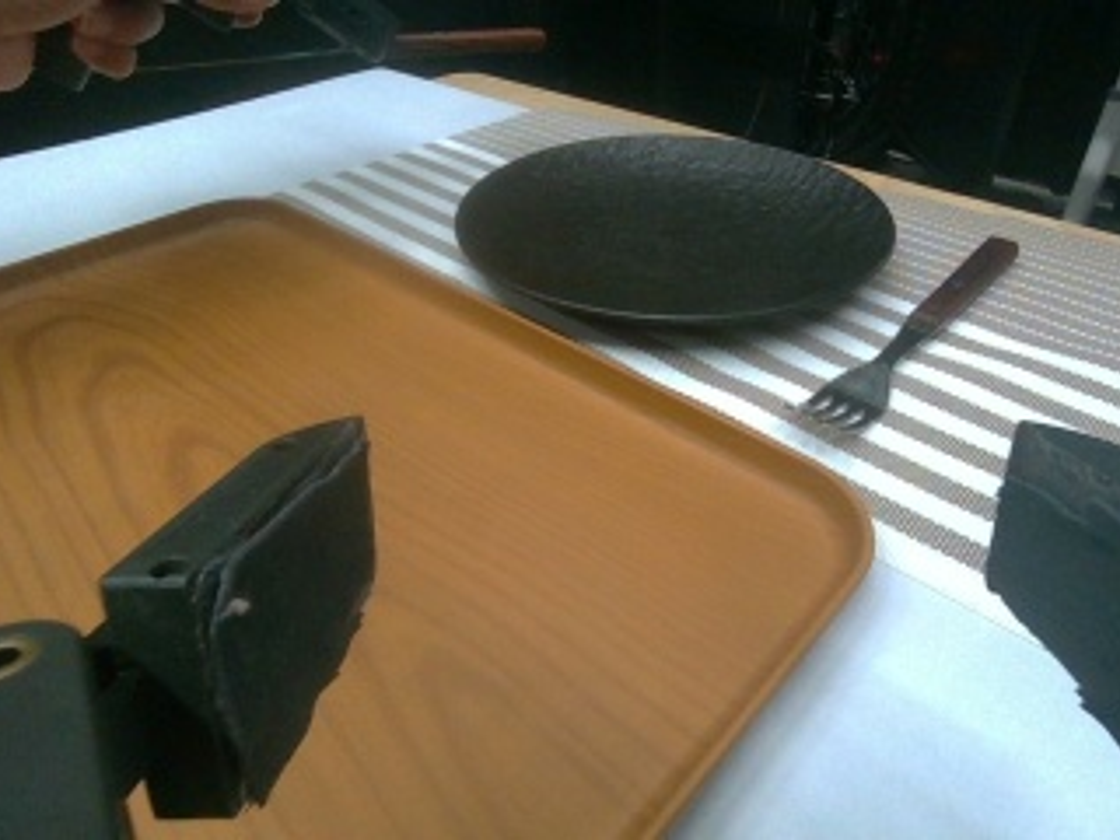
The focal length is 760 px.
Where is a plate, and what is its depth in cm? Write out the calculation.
Location: (670, 229)
Endpoints: (456, 231), (894, 231)
Size in the image = 894 - 456 = 438 px
True size ≈ 20.4 cm
Distance = focal length · true size / size in the image = 760 · 20.4 / 438 = 35.4 cm
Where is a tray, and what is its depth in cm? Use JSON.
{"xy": [393, 491], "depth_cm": 24.8}
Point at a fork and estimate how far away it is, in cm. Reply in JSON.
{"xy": [911, 334], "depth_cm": 31.4}
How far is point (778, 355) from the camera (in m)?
0.310
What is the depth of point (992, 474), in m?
0.255
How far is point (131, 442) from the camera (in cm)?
26.8
